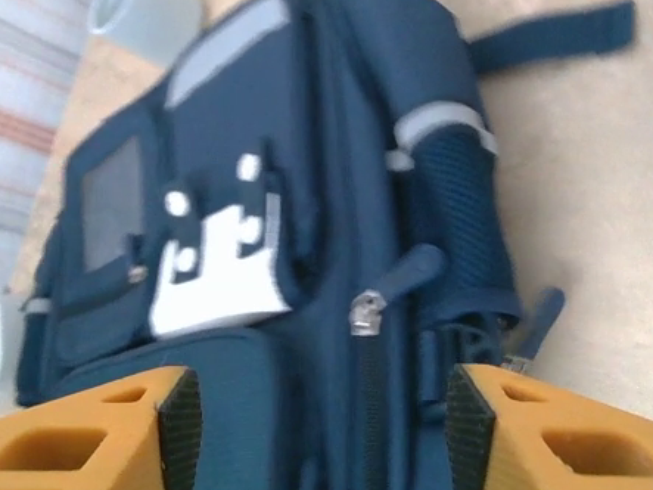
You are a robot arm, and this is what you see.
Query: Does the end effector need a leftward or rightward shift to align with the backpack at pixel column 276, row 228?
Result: The answer is left.
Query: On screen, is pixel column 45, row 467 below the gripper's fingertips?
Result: Yes.
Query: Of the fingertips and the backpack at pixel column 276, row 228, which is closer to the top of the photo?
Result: The backpack at pixel column 276, row 228 is closer to the top edge than the fingertips.
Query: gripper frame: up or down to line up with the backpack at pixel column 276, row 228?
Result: It's down in the gripper's frame.
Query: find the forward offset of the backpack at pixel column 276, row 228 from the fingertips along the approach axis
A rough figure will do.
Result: Something like 16 centimetres.
